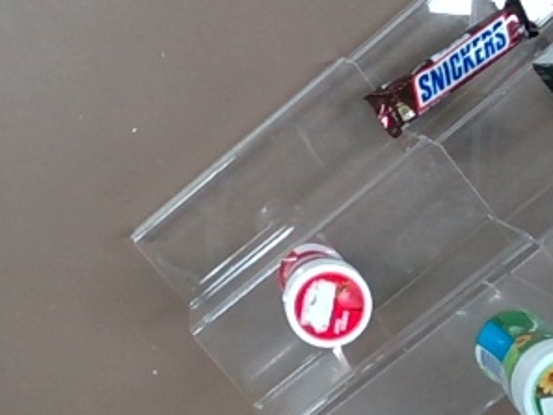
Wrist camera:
Not the pixel distance, the real one: how far is the spot at pixel x=164, y=401 from the spot at pixel x=313, y=28, in millimetres? Leave out the unit.
335

How far does the spot at pixel x=105, y=285 lie from the point of view of this shot, in millimetres? Leave out the unit.
613

Work out how far the spot at pixel x=175, y=350 is from the camera's viewpoint. Report lengths in millimetres. Leave out the unit.
623

I need the depth offset of the spot at pixel x=131, y=246 relative to the spot at pixel x=473, y=365, please. Report lengths in millimetres. Leave out the unit.
83

